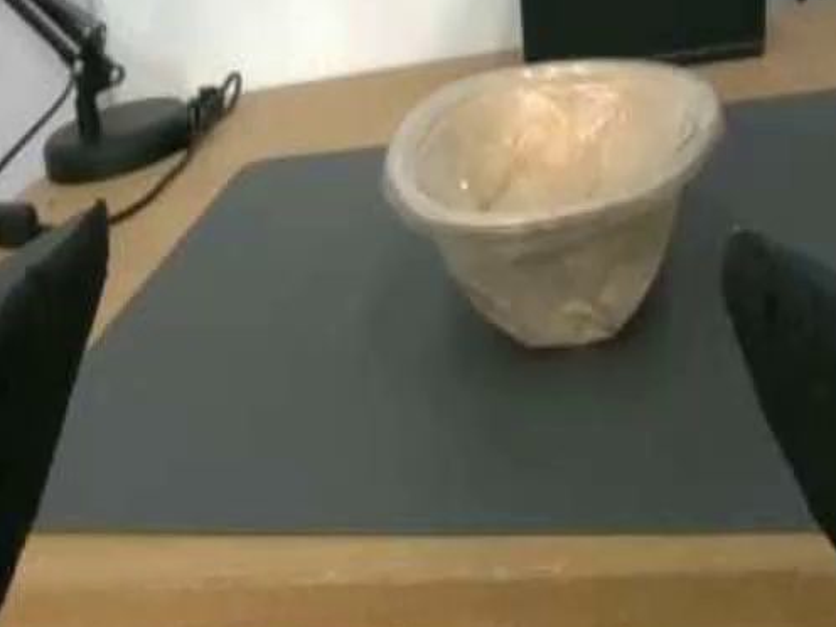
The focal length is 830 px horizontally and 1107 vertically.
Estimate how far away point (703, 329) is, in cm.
36.8
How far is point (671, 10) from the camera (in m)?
0.681
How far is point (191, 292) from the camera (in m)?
0.506
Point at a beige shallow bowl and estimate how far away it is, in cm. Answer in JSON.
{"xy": [543, 174], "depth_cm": 45.0}
